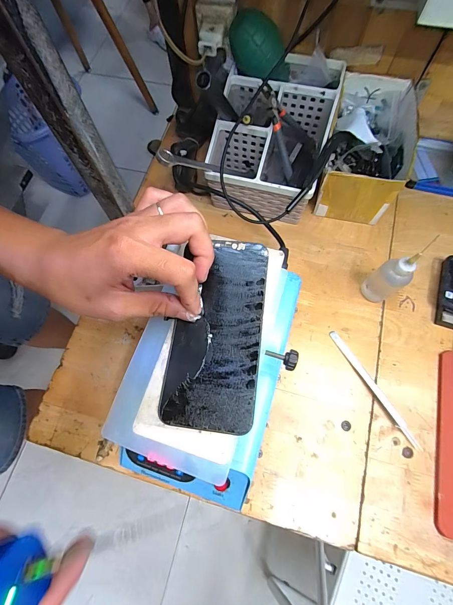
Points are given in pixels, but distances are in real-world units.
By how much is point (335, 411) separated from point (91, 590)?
103.1 centimetres

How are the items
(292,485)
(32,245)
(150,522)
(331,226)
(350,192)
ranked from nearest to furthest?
(32,245) < (292,485) < (350,192) < (331,226) < (150,522)

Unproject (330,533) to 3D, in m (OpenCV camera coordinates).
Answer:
(0.111, 0.245, 0.314)

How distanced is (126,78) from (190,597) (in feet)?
7.062

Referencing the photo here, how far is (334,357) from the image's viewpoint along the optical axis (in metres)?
0.376

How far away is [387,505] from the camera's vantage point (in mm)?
319

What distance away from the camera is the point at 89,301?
0.221 metres

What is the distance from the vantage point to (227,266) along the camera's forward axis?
10.17 inches

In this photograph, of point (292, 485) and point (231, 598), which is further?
point (231, 598)

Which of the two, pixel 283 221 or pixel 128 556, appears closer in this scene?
pixel 283 221

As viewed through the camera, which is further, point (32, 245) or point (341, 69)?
point (341, 69)

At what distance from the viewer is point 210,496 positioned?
295 mm

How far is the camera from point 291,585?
823mm

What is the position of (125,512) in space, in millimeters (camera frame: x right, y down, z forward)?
(-320, 665, 935)

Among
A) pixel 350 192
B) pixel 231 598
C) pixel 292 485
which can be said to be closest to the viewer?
pixel 292 485

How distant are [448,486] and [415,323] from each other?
0.183 m

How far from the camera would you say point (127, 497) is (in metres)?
0.955

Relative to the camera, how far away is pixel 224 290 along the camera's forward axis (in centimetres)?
25.8

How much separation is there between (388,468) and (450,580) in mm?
105

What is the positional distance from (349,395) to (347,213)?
0.249 metres

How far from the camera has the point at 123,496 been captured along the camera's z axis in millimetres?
956

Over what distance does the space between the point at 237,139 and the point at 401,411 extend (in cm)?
40.9

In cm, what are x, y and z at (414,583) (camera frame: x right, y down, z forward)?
(32.5, 48.5, 51.0)
